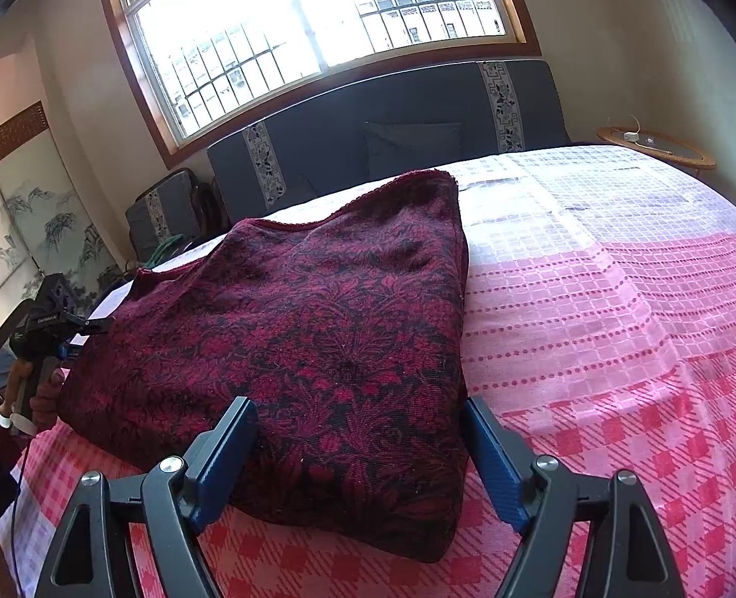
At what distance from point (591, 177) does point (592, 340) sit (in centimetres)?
30.3

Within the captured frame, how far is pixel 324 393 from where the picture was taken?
0.409 ft

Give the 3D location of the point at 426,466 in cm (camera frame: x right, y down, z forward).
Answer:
(2.0, 5.5, 9.1)

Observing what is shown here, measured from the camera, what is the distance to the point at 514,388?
0.144 metres

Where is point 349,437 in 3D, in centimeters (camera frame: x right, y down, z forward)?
(-0.7, 5.1, 10.6)

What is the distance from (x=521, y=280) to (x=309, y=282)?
0.149m

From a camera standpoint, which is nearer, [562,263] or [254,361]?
[254,361]

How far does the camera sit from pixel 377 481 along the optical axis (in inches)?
3.59

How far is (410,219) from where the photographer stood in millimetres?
217

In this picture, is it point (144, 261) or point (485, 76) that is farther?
point (144, 261)

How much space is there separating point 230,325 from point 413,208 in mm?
156

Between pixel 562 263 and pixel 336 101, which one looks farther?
pixel 336 101

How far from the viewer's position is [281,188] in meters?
1.316

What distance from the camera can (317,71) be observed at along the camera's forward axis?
1.310 metres

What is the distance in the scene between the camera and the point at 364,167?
47.82 inches

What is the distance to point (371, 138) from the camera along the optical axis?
1.097 metres

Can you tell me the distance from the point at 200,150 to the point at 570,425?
6.028 ft
